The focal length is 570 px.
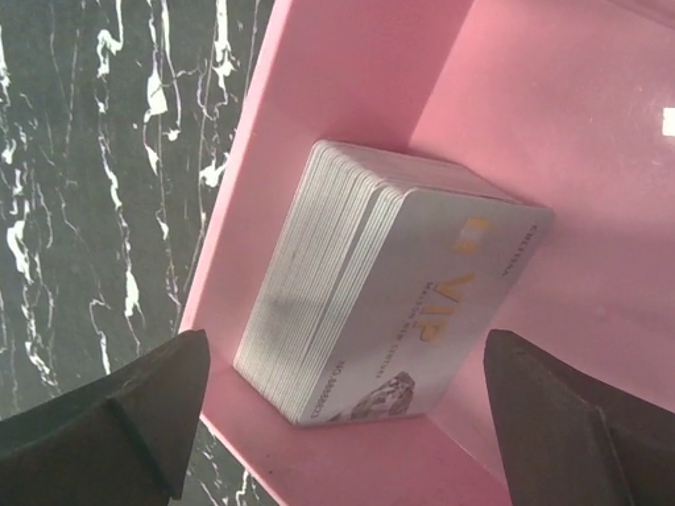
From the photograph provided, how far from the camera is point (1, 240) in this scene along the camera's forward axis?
15.61 inches

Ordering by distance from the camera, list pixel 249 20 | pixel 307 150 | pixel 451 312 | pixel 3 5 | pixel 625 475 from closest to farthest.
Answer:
1. pixel 625 475
2. pixel 307 150
3. pixel 451 312
4. pixel 249 20
5. pixel 3 5

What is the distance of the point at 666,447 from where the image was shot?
0.209 ft

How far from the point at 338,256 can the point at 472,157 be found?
57 mm

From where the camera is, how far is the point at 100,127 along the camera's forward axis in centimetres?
29.7

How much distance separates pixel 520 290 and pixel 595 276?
2.3 centimetres

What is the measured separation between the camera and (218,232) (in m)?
0.143

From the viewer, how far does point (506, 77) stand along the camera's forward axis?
16.3cm

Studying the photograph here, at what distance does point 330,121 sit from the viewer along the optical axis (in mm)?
149

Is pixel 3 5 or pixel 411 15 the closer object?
pixel 411 15

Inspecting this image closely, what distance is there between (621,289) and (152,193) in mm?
215

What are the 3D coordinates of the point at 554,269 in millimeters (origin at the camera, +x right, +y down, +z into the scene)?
(64, 5, 166)

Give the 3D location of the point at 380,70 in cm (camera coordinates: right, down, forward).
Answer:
(1.2, -4.9, 15.4)

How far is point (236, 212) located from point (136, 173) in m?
0.165

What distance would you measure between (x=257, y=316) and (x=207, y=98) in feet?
0.381

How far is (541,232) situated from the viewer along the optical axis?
164 millimetres

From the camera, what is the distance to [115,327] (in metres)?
0.330

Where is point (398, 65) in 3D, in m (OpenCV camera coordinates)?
(0.017, -0.052, 0.158)

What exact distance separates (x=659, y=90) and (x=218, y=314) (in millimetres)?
130

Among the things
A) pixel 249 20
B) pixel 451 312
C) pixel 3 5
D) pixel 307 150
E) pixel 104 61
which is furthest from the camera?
pixel 3 5

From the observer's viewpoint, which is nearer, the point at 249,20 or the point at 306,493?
the point at 306,493

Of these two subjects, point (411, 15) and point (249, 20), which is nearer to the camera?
point (411, 15)

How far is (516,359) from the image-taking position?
119 mm
